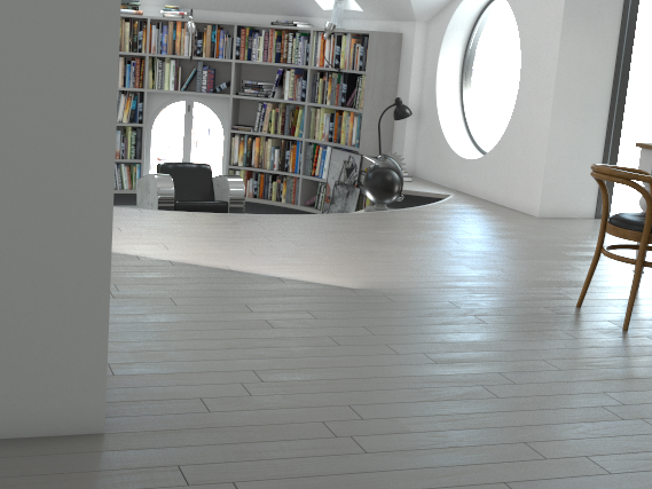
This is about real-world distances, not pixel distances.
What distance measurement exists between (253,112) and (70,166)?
28.3 ft

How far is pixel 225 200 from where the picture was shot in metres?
9.22

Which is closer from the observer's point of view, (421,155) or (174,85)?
(421,155)

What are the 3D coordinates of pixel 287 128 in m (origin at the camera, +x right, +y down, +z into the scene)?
(-0.42, -1.25, 10.95)

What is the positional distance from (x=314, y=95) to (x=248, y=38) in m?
1.00

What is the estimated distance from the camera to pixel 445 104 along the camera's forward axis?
9.60 meters

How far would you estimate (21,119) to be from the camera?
9.03ft

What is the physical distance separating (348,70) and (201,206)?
2.29m

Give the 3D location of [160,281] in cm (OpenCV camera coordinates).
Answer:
(-81, 18, 495)

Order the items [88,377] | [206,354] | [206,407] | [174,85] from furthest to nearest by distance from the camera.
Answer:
[174,85]
[206,354]
[206,407]
[88,377]

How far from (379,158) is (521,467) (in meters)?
5.56

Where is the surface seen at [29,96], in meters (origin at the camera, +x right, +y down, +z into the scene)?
(-0.81, -0.40, 2.75)

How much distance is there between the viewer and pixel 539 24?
798 centimetres

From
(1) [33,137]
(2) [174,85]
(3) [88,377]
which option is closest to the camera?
(1) [33,137]

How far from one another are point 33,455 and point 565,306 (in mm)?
3065

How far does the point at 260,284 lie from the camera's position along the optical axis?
5045 millimetres

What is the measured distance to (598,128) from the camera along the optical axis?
8.00 m

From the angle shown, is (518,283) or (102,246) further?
(518,283)

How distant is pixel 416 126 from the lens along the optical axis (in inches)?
391

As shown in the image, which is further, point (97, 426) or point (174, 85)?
point (174, 85)

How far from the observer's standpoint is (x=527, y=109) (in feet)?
26.7

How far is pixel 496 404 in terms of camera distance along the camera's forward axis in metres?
3.57

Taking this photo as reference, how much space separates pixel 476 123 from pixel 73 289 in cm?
2102
